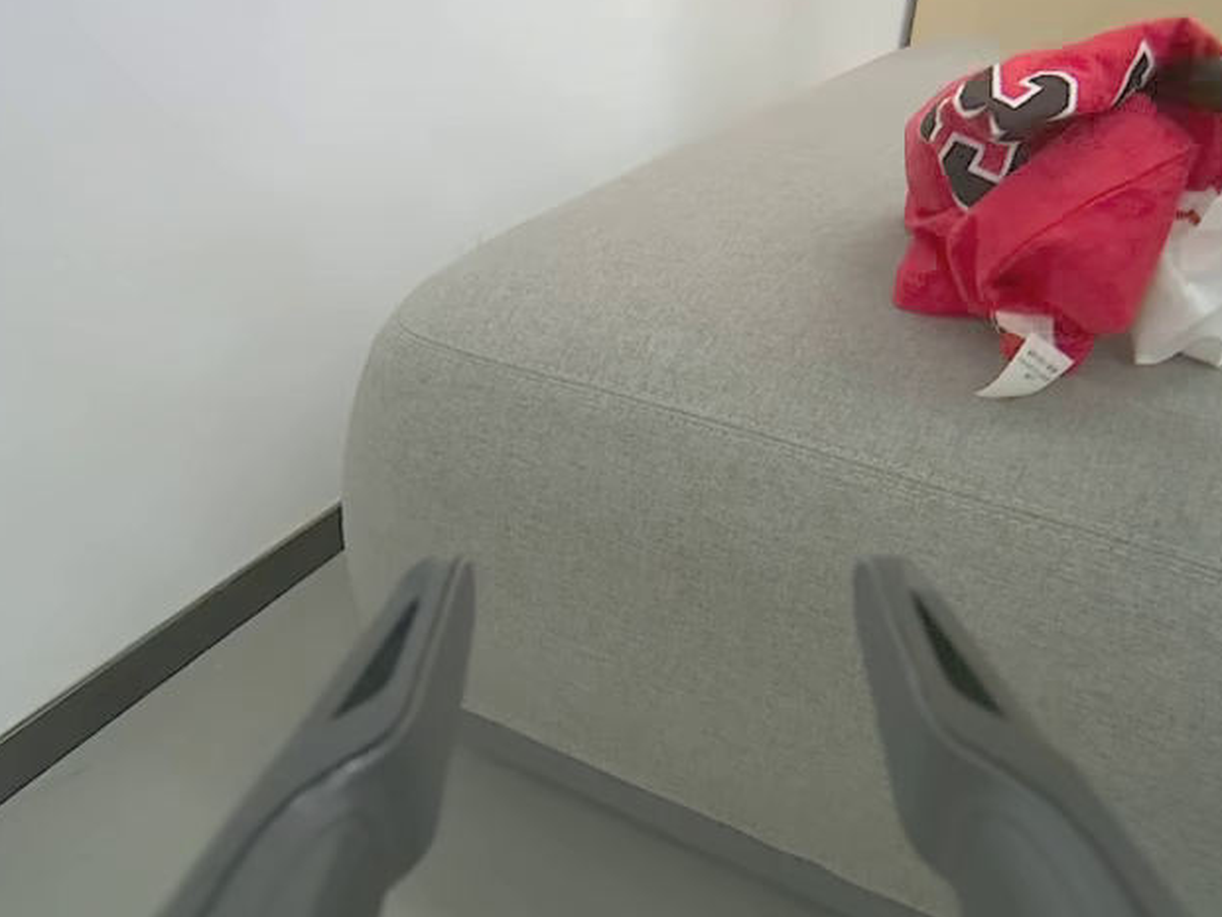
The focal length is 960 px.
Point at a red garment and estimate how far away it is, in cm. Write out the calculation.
Location: (1055, 166)
Edge pixels: (912, 123), (1194, 209)
Span in the image = sqrt((1194 - 912)^2 + (209 - 123)^2) = 295 px
Physical span: about 12.2 cm
Depth = focal length * physical span / span in the image = 960 * 12.2 / 295 = 39.7 cm
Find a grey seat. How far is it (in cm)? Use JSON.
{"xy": [661, 419], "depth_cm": 45.5}
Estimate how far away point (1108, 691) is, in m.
0.39
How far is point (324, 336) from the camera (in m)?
0.81
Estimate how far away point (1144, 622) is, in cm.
37.7
